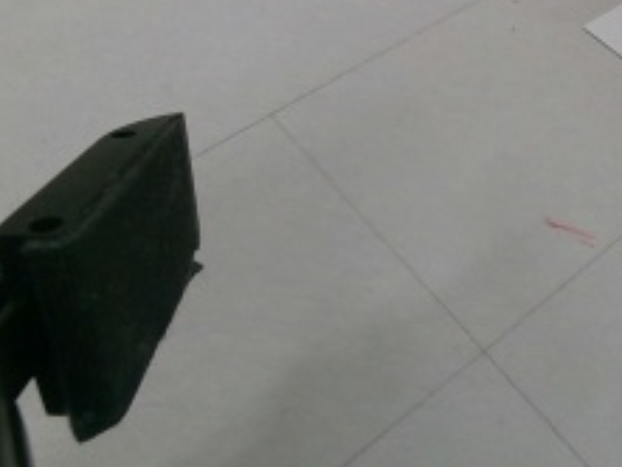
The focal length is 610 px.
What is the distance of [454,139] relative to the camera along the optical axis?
0.173 m

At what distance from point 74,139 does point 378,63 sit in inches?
3.68

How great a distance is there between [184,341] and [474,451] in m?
0.071

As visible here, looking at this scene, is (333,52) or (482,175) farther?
(333,52)

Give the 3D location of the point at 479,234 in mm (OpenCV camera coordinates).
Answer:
(44, 0, 156)

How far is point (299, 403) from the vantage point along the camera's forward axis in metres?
0.140

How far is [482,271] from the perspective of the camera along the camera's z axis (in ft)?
0.496

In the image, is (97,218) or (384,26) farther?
(384,26)

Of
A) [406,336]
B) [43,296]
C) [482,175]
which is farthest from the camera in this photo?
[482,175]

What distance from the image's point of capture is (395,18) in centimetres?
20.0

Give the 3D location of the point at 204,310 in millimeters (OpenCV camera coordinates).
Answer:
(-25, 19, 153)

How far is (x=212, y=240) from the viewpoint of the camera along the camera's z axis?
0.535 feet

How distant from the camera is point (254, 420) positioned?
13.9cm

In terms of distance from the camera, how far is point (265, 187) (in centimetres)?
17.0

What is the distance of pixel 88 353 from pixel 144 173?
0.027 metres

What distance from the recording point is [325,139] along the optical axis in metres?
0.177

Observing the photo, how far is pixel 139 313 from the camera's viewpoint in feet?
0.300

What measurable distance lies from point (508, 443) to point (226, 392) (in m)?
0.064

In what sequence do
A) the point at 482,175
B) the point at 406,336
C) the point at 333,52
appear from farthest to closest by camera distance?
1. the point at 333,52
2. the point at 482,175
3. the point at 406,336

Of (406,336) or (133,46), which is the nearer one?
(406,336)

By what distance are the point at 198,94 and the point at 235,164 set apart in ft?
0.099

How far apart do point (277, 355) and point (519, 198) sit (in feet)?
0.250

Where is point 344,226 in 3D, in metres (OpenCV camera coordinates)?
(0.009, -0.002, 0.162)
